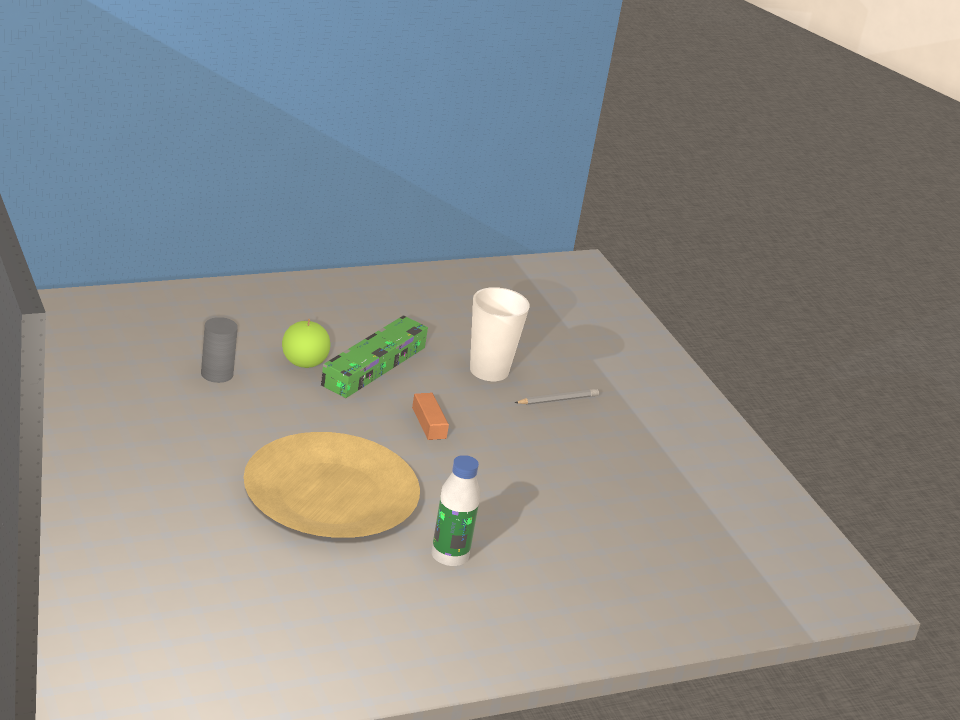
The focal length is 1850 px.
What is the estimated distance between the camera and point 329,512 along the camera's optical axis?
2.287 m

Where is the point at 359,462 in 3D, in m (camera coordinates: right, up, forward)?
(-0.155, -0.132, 2.379)

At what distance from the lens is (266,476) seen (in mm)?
2318

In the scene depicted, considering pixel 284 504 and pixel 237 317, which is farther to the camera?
pixel 237 317

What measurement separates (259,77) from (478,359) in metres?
0.531

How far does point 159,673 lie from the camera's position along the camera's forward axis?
2007 millimetres

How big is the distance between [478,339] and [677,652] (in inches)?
23.55

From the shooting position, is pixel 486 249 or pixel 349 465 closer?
pixel 349 465

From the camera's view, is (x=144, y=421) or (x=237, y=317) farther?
(x=237, y=317)

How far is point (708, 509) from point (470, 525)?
0.371m

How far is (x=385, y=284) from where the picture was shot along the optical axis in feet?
9.151

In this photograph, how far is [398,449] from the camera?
242.9 cm

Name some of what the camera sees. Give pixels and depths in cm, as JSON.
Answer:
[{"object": "pencil", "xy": [559, 397], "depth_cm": 258.0}, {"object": "cylinder", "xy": [219, 349], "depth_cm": 247.1}]

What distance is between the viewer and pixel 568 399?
2591 millimetres

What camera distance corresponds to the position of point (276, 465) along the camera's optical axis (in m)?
2.343

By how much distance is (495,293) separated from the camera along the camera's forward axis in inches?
102.35

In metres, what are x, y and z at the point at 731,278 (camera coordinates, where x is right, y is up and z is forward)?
(0.587, 0.190, 4.313)

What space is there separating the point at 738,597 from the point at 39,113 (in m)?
1.178
